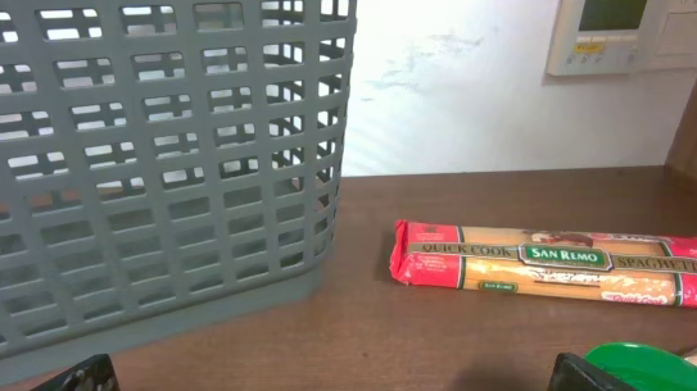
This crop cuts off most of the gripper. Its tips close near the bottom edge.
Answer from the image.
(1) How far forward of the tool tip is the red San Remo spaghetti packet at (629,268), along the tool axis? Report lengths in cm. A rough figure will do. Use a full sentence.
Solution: The fingertips would draw even with the red San Remo spaghetti packet at (629,268) after a forward move of 24cm.
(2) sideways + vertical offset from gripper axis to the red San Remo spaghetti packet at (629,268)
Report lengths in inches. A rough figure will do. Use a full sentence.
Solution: The alignment correction needed for the red San Remo spaghetti packet at (629,268) in the gripper's frame is 10in to the right and 5in down.
